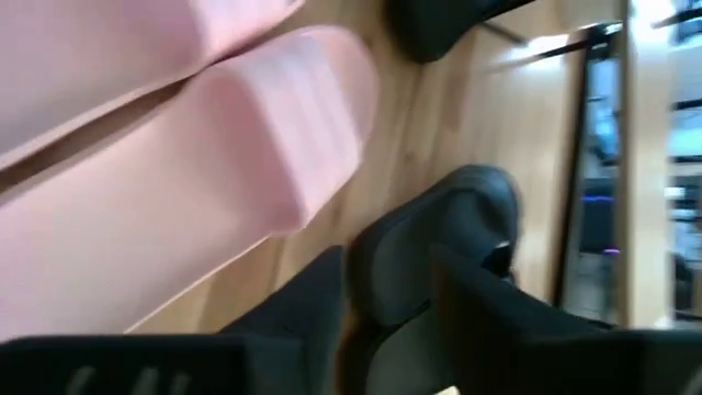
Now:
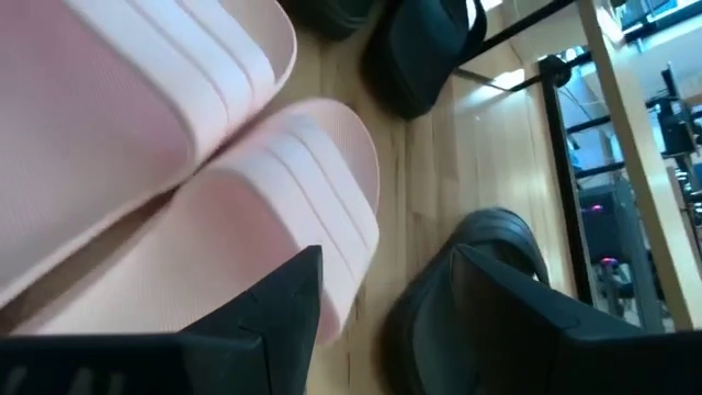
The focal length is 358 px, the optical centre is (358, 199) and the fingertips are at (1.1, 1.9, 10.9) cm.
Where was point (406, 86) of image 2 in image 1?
[422, 29]
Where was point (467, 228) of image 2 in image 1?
[455, 177]
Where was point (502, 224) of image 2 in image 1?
[489, 180]
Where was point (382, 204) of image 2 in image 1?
[374, 137]
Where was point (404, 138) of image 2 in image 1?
[413, 82]
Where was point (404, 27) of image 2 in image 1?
out of view
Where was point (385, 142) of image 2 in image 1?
[392, 80]
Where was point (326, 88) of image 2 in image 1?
[344, 18]
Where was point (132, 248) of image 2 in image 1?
[145, 124]
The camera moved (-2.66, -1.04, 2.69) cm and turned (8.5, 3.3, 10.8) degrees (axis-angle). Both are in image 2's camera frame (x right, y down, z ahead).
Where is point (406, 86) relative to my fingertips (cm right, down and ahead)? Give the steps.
Same point in image 1: (422, 29)
Lens distortion: small
Corrected for the turn = (422, 29) rotated by (-8.5, -3.3, -10.8) degrees = (372, 84)
Shift in x = 372 - 406 = -34 px
Pixels from centre = 372 - 358 = 14 px
Depth = (focal length * move right - pixels from centre * move ahead) / shift = (358 * (-2.66) - 14 * 2.69) / (-34) = (-952.28 - 37.66) / (-34) = -989.94 / (-34) = 29.1 cm
Right of the camera = (x - centre x) * depth / focal length = (406 - 358) * 29.1 / 358 = 3.9 cm
Down from the camera = (y - centre y) * depth / focal length = (86 - 199) * 29.1 / 358 = -9.2 cm
Offset = (right, down, depth) - fingertips = (3.9, -9.2, 29.1) - (1.1, 1.9, 10.9) = (2.8, -11.1, 18.2) cm
Is that point where the fingertips would close? no
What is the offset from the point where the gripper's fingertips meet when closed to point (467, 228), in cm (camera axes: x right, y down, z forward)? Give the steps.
Same point in image 1: (455, 177)
Lens distortion: small
Corrected for the turn = (455, 177) rotated by (-8.5, -3.3, -10.8) degrees = (432, 214)
Shift in x = 432 - 467 = -35 px
Pixels from centre = 432 - 358 = 74 px
Depth = (focal length * move right - pixels from centre * move ahead) / shift = (358 * (-2.66) - 74 * 2.69) / (-35) = (-952.28 - 199.06) / (-35) = -1151.34 / (-35) = 32.9 cm
Right of the camera = (x - centre x) * depth / focal length = (467 - 358) * 32.9 / 358 = 10.0 cm
Down from the camera = (y - centre y) * depth / focal length = (228 - 199) * 32.9 / 358 = 2.7 cm
Offset = (right, down, depth) - fingertips = (10.0, 2.7, 32.9) - (1.1, 1.9, 10.9) = (8.9, 0.8, 22.0) cm
Is that point where the fingertips would close? no
